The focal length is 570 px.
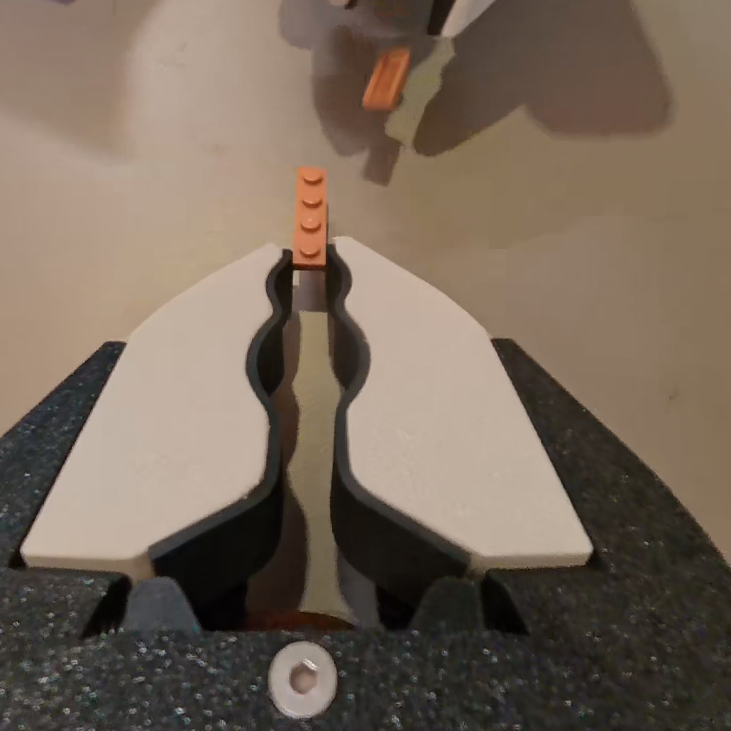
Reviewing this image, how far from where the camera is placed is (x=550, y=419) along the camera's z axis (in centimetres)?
8.5

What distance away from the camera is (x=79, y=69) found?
157 millimetres

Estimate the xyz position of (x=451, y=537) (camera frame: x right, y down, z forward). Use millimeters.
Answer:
(9, 19, 70)

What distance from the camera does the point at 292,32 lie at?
0.556 ft

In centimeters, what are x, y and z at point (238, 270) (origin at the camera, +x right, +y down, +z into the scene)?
(-2.6, -2.0, 11.0)

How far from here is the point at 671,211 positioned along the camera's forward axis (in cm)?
17.6

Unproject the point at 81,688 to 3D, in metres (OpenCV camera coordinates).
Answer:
(-0.025, 0.027, 0.051)

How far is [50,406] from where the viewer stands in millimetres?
80

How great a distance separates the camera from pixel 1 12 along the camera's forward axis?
0.511 feet

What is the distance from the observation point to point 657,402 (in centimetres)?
16.5

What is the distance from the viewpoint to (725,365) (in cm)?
17.0

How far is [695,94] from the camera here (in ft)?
0.609
